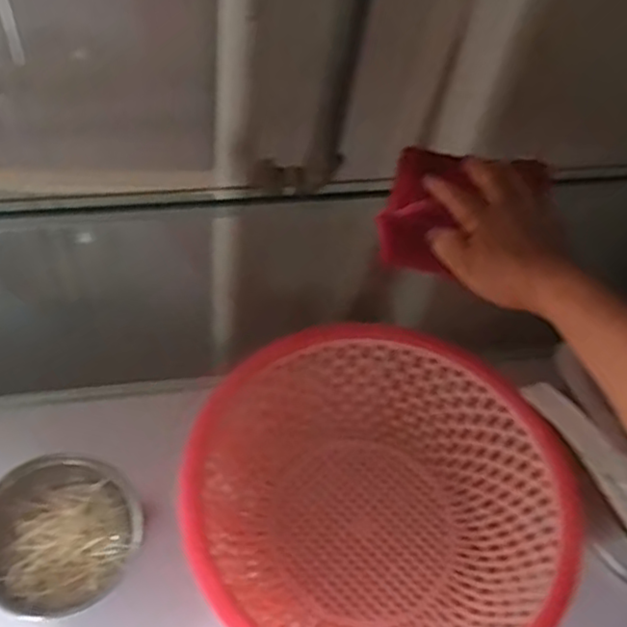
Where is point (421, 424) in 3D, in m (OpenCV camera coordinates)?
(0.115, 0.118, 0.769)

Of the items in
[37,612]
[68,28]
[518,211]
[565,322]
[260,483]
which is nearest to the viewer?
[565,322]

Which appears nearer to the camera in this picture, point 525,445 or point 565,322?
point 565,322

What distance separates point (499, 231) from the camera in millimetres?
550

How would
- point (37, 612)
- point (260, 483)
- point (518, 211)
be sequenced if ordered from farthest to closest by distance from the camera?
point (260, 483) > point (37, 612) > point (518, 211)

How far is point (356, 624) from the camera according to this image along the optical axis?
2.178ft

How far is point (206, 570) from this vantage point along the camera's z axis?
571mm

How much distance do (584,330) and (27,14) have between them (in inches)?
33.17

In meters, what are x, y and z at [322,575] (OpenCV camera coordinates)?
(0.009, 0.255, 0.690)

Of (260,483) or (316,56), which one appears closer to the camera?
(316,56)

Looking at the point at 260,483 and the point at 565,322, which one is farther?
the point at 260,483

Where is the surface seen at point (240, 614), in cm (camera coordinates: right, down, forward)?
(-5.8, 23.9, 55.8)

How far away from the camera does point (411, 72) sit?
2.512 feet

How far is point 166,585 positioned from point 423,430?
0.31 meters

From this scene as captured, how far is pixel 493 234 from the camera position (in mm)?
550

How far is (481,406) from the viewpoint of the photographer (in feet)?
2.38

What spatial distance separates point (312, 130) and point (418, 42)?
18.3cm

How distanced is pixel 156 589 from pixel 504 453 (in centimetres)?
36.6

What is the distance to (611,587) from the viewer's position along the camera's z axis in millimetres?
737

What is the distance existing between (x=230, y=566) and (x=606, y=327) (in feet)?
1.35

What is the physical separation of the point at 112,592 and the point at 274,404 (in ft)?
0.79

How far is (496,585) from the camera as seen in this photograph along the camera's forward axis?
67.6 cm

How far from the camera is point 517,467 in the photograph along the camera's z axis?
0.70 m
